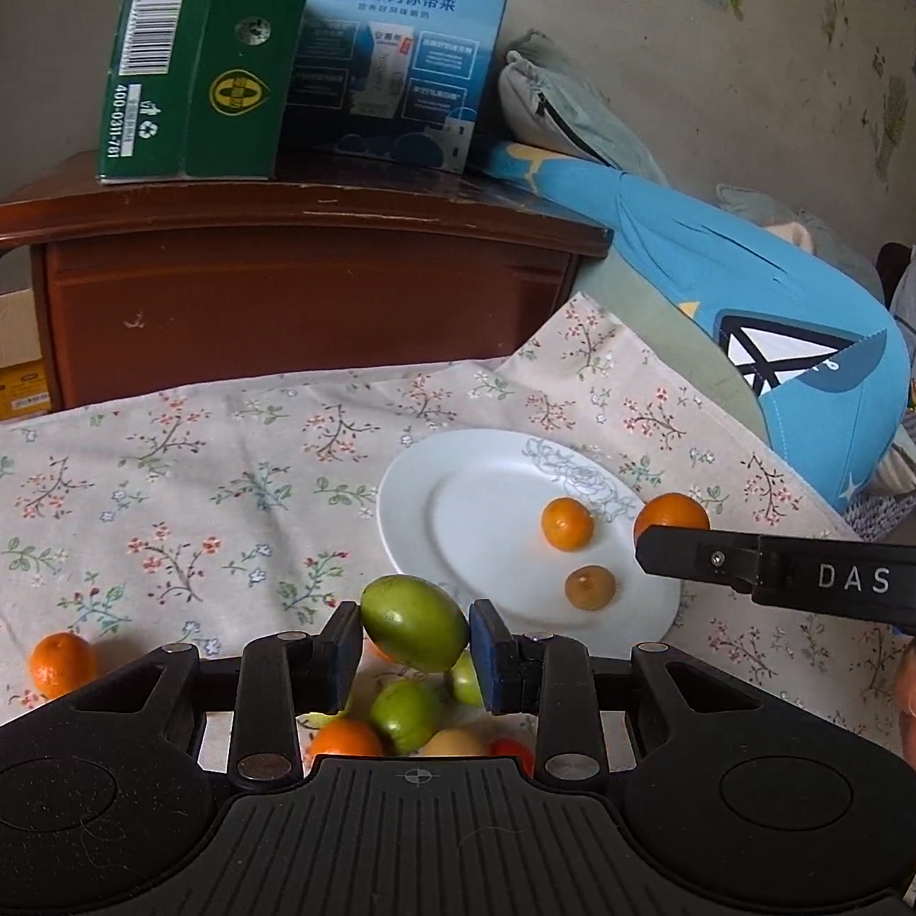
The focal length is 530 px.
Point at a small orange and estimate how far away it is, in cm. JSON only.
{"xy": [64, 663], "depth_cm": 18.0}
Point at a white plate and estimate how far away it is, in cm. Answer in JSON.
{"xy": [463, 500], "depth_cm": 34.7}
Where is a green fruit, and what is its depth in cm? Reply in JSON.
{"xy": [409, 615], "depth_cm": 13.8}
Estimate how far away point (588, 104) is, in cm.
43.9
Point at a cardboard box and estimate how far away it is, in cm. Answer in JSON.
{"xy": [389, 81], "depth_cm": 45.1}
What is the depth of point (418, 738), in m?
0.20
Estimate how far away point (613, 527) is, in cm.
35.8
